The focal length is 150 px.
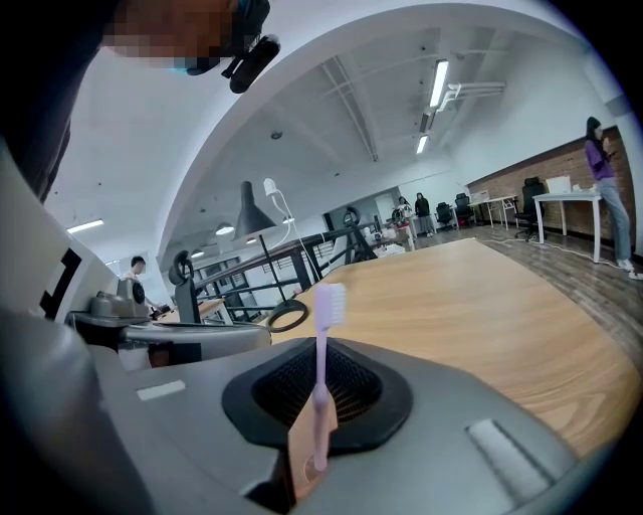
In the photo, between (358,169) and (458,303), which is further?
(358,169)

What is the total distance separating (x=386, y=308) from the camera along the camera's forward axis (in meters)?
0.347

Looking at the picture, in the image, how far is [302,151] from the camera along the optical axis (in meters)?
3.328

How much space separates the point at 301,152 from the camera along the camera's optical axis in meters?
3.349

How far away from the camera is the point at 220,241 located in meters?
4.689

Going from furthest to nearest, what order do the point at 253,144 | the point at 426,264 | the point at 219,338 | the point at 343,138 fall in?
the point at 343,138 → the point at 253,144 → the point at 426,264 → the point at 219,338

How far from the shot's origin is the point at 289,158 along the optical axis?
3.418m

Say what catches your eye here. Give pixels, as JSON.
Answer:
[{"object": "pink toothbrush", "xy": [322, 376]}]

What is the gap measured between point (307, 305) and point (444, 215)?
5443 millimetres

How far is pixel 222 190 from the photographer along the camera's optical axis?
3405mm

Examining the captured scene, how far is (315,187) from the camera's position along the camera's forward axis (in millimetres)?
5282

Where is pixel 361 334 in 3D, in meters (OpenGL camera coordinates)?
(0.077, -0.148, -0.286)

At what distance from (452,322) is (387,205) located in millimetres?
5417

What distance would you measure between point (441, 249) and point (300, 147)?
12.694 feet

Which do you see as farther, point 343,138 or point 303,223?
point 303,223

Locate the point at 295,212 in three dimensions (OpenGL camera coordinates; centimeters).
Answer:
(-103.0, 184.8, -556.2)

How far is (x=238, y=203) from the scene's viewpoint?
14.293ft

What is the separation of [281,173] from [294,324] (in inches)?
180.36
